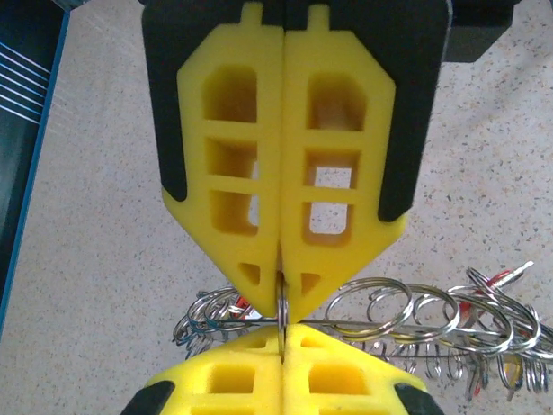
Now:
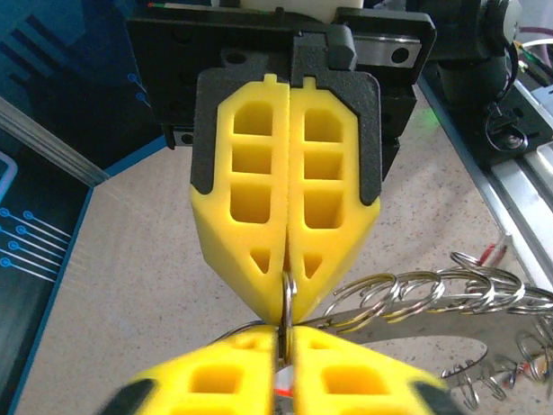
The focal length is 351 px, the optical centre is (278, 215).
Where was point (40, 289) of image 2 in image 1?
[24, 130]
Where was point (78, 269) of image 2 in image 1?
[64, 112]
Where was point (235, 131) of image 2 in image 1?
moved
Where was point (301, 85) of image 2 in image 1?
moved
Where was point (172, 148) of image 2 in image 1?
moved
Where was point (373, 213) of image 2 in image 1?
moved
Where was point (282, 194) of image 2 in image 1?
moved
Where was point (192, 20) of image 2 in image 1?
moved
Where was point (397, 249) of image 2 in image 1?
[444, 119]
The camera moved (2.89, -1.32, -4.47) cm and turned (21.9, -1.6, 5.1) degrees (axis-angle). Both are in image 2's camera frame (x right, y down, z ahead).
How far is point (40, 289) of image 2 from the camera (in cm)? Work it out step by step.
Match in image 1: (24, 130)
Lens distortion: small
Without the rotation = (24, 130) rotated by (-21.9, 1.6, -5.1) degrees = (40, 288)
Parallax in y = 288 - 289 = -1 px, too small to triangulate
Depth: about 67.1 cm
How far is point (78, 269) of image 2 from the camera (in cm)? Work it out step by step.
Match in image 1: (64, 112)
Lens distortion: small
Without the rotation = (64, 112) rotated by (-21.9, 1.6, -5.1) degrees = (81, 268)
Parallax in x = 81 - 78 = 3 px, too small to triangulate
Depth: about 66.0 cm
